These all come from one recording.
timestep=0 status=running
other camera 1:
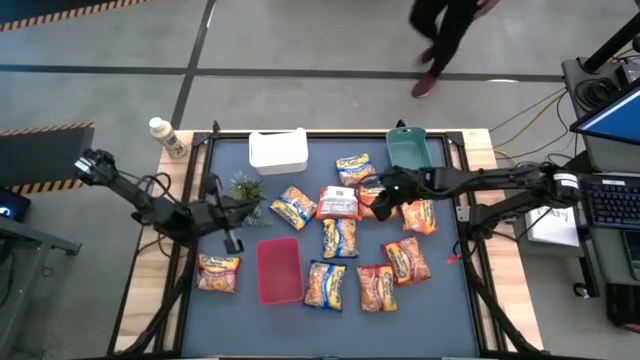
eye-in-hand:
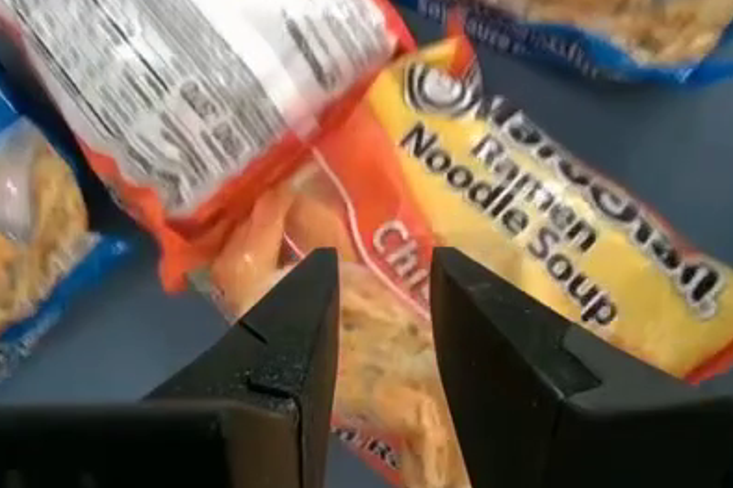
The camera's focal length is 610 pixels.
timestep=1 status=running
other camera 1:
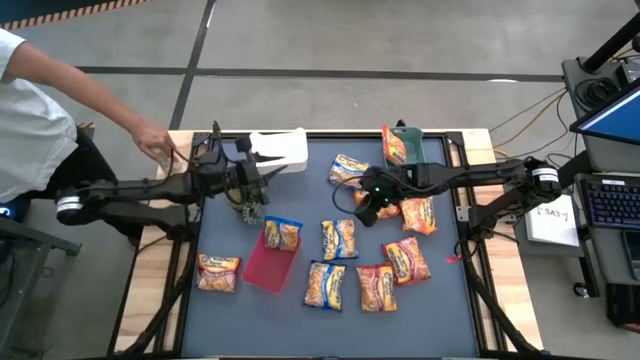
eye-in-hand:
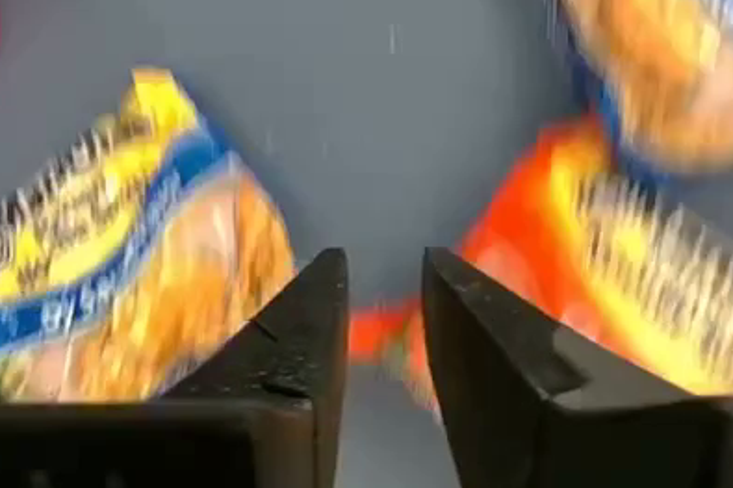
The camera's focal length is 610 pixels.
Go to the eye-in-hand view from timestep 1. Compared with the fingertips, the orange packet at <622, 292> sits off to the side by 0.076 meters to the right.
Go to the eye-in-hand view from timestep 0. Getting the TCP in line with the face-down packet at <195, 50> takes 0.054 meters to the left and 0.026 meters up.
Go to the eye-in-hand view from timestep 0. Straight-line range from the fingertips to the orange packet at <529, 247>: 0.060 meters.
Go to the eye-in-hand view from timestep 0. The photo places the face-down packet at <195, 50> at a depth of 0.185 meters.
